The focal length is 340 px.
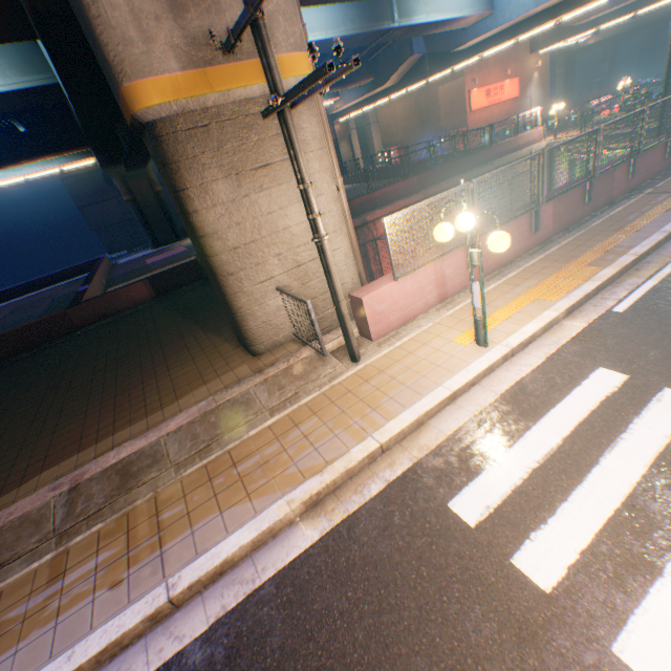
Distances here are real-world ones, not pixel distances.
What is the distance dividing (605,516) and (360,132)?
6294 centimetres

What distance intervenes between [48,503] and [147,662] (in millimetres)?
3011

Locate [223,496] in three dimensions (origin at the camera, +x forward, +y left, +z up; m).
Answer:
(4.42, 1.47, -2.12)

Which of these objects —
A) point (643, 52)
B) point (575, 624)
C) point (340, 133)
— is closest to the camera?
point (575, 624)

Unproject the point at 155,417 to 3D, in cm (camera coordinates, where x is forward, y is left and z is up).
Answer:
(621, 333, -152)

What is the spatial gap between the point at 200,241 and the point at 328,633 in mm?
5894

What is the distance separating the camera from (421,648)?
9.09ft

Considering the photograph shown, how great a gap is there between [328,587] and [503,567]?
1.68 metres

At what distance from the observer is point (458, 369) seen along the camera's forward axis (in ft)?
17.5

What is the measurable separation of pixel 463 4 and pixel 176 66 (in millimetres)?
20934

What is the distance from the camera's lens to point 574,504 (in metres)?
3.39

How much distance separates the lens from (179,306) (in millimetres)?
12344

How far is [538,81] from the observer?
108 ft

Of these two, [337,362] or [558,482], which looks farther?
[337,362]

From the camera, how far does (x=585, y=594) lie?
2.78 metres

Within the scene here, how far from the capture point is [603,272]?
672cm

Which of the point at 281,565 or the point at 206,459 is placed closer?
the point at 281,565

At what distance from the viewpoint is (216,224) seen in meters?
6.02

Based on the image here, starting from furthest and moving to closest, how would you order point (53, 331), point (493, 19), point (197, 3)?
point (493, 19) → point (53, 331) → point (197, 3)

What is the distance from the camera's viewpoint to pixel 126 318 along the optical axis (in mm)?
12992

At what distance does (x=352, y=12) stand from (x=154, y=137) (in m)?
15.6

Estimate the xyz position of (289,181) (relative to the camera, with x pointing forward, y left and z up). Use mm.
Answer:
(6465, 879, 2960)

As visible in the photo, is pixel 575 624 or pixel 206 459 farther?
pixel 206 459
